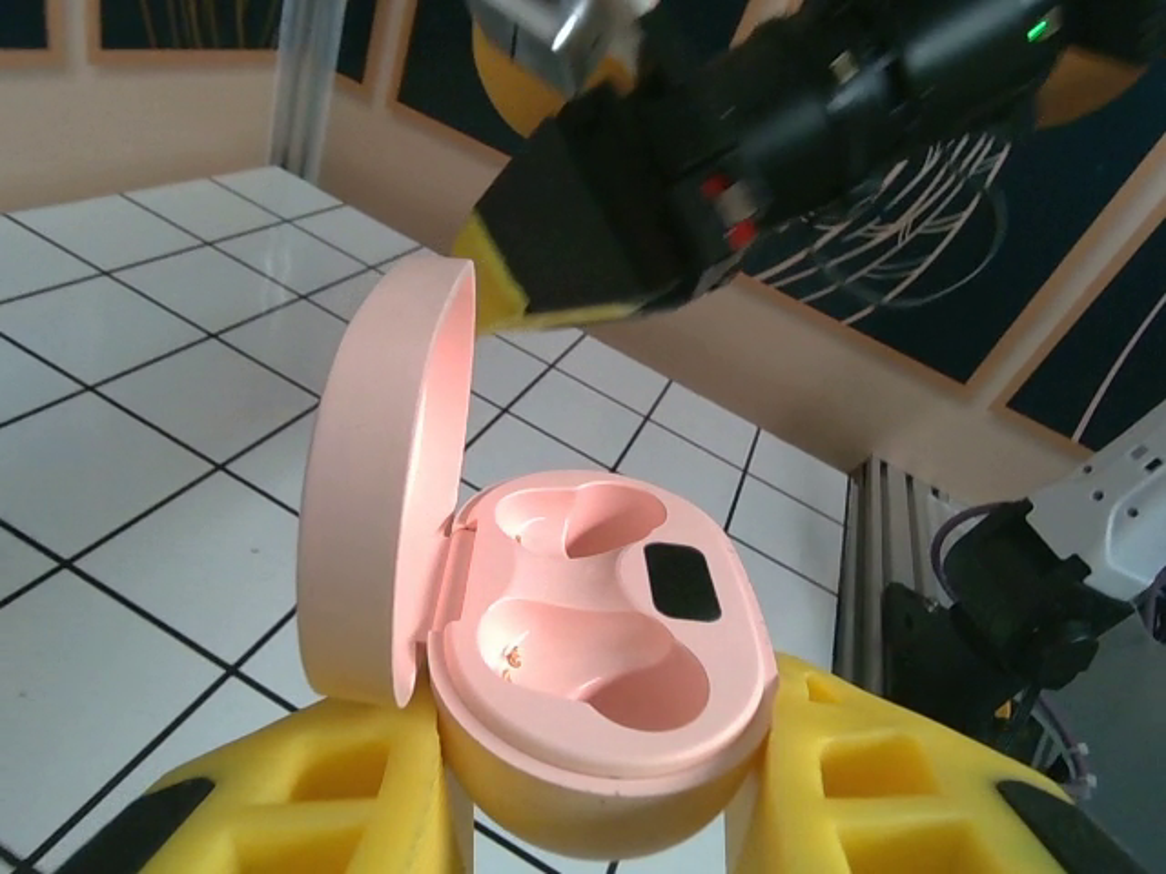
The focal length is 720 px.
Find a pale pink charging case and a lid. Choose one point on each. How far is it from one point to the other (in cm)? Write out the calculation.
Pale pink charging case: pixel (622, 738), depth ≈ 6.8 cm
Lid: pixel (383, 477), depth ≈ 6.3 cm
Offset across the image ≈ 3.2 cm
Depth offset = 6.8 − 6.3 = 0.5 cm
Total distance = √(offset across the image² + depth offset²) = √(3.2² + 0.5²) = 3.2 cm
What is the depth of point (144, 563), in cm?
36.5
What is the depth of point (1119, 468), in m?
0.382
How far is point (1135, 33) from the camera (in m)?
0.196
